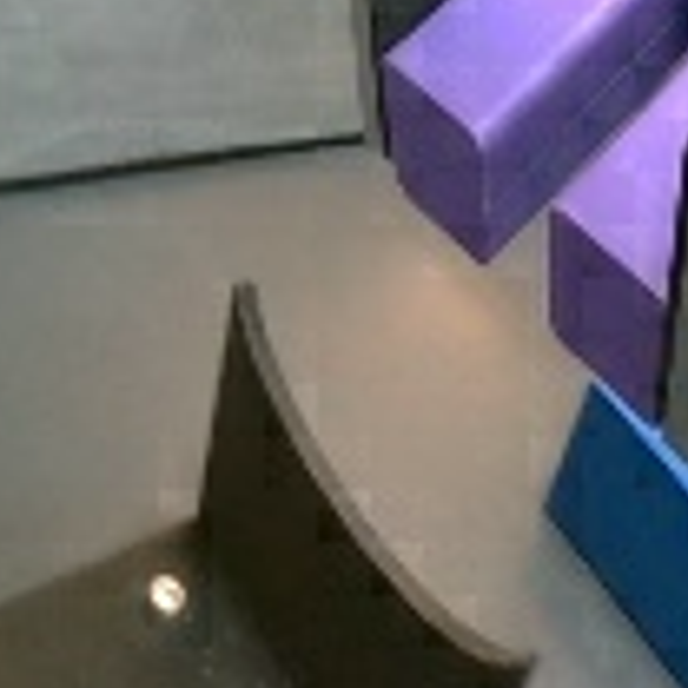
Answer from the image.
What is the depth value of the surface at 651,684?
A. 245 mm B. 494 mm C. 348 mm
C
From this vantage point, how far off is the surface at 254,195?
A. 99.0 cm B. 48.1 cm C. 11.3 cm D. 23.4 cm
B
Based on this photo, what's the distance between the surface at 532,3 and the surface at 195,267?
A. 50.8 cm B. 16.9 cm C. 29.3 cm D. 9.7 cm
C
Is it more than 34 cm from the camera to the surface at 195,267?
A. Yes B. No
A
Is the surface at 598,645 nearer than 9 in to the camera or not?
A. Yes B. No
B
